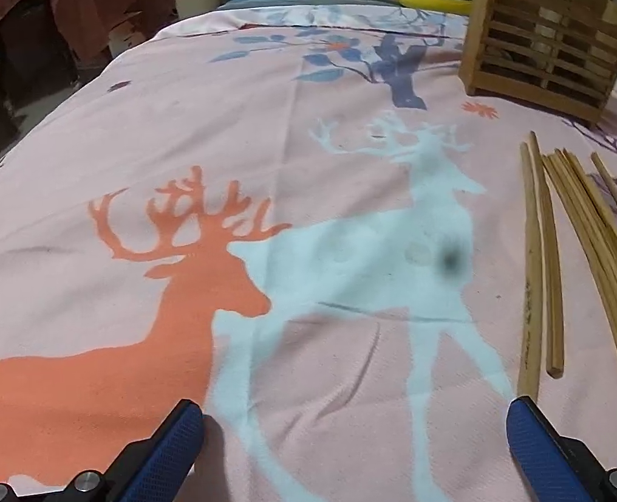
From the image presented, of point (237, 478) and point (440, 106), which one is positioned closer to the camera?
point (237, 478)

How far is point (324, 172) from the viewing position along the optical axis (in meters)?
0.20

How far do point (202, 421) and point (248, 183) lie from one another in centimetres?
12.4

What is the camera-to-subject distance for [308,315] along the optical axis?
14.1 cm

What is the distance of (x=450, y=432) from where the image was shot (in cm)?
10.9

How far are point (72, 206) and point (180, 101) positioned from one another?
12.5 centimetres

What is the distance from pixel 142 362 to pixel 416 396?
0.10 m

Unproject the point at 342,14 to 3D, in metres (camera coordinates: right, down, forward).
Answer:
(0.034, -0.328, 0.442)

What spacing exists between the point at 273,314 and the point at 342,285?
0.03 m

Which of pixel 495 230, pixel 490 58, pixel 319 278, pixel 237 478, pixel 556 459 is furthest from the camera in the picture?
pixel 490 58

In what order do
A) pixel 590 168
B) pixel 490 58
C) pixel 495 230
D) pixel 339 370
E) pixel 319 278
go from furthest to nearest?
1. pixel 490 58
2. pixel 590 168
3. pixel 495 230
4. pixel 319 278
5. pixel 339 370

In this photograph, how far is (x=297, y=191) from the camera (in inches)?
7.45

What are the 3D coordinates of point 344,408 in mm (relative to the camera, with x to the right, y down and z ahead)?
(11, 52, 117)

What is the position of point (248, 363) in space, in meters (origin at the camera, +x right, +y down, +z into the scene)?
(-0.022, 0.039, 0.127)

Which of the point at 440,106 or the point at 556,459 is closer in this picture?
the point at 556,459

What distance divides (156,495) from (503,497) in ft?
0.35

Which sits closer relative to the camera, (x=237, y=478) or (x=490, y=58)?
(x=237, y=478)

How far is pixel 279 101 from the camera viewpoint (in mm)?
255

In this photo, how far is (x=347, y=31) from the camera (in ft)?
1.30

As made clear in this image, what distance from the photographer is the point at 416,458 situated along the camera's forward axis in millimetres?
104

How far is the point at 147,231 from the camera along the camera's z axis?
0.17m

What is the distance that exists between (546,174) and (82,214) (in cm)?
29.0

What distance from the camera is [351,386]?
0.400 feet
